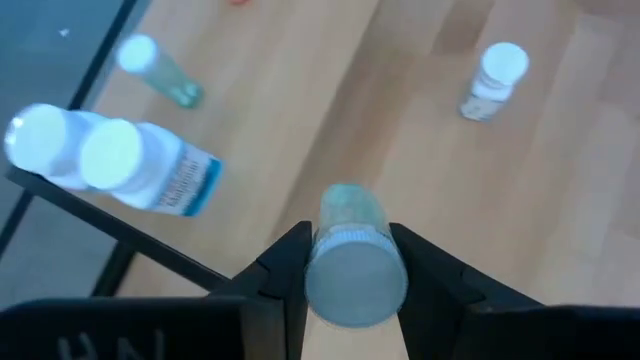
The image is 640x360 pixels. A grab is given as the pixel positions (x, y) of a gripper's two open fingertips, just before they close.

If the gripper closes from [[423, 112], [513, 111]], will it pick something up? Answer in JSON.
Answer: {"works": false, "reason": "slips"}

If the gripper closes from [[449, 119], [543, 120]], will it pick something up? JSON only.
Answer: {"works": false, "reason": "misses"}

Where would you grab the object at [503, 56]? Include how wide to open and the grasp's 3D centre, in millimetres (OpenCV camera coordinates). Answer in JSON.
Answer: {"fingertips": [[464, 66], [521, 96]], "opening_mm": 62, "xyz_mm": [168, -101, 319]}

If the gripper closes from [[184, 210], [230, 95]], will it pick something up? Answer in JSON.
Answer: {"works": false, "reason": "slips"}

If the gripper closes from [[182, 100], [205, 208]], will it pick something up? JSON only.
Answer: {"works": false, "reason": "slips"}

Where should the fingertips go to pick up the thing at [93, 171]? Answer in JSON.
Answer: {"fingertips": [[126, 225], [176, 113]]}

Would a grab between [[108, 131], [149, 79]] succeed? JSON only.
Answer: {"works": false, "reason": "finger_hits_object"}

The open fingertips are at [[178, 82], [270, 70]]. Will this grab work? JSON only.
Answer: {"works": false, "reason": "finger_hits_object"}

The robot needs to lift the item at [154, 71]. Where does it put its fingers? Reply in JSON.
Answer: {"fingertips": [[144, 101], [186, 50]]}

